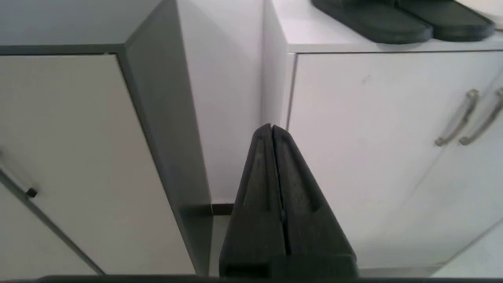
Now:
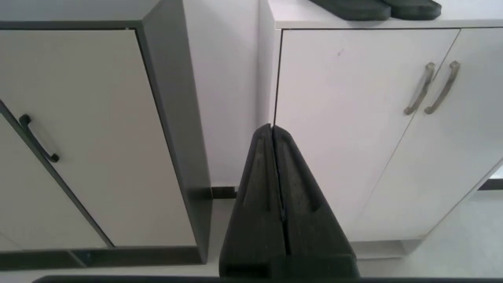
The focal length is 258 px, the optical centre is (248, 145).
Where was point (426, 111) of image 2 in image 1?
[461, 142]
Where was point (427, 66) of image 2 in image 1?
[468, 93]
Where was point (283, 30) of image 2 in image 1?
[298, 54]
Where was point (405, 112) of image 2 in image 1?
[437, 143]
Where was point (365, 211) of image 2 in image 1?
[381, 240]
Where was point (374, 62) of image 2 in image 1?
[406, 90]
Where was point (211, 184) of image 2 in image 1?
[212, 201]
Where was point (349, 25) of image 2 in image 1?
[379, 48]
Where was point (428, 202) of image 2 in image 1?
[451, 231]
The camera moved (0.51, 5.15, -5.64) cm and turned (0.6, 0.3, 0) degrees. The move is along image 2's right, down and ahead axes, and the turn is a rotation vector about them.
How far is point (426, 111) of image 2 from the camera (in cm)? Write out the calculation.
Match in image 1: (461, 142)
Lens distortion: small
With the camera's turn undone = (461, 142) rotated by (-0.6, -0.3, 0) degrees = (459, 145)
Parallax in y = 145 - 111 = 34 px
Pixels from centre = 145 - 145 = 0 px
Depth = (focal length * move down - pixels from centre * move ahead) / parallax = (258 * 5.15 - 0 * (-5.64)) / 34 = (1328.7 - 0) / 34 = 1328.7 / 34 = 39.1 cm
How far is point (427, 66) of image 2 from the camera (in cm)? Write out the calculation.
Match in image 1: (468, 93)
Lens distortion: too large to triangulate
Depth by eye ≈ 34.2 cm
